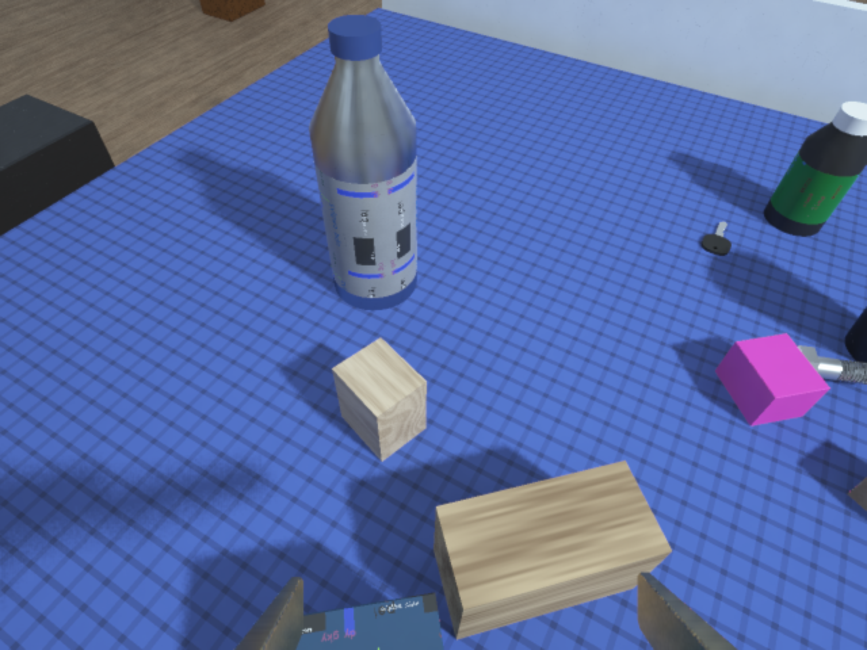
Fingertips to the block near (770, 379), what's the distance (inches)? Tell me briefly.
Estimated at 12.1 inches.
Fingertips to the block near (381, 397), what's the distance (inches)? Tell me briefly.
Estimated at 7.4 inches.
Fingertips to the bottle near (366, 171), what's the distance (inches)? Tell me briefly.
Estimated at 10.5 inches.
